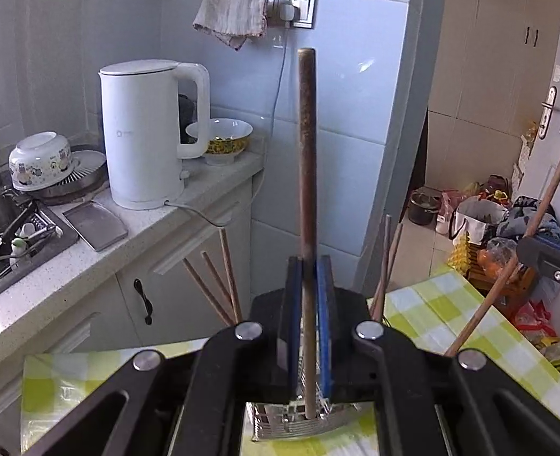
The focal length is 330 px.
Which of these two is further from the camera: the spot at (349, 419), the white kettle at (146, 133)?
It's the white kettle at (146, 133).
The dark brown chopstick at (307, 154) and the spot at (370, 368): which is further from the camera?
The dark brown chopstick at (307, 154) is more distant.
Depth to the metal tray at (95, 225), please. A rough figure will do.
I'd say 51 cm.
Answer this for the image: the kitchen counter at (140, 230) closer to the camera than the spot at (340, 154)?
yep
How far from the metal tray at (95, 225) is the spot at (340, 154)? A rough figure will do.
It comes to 53 cm.
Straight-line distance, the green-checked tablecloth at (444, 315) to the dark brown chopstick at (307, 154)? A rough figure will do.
About 54 cm.
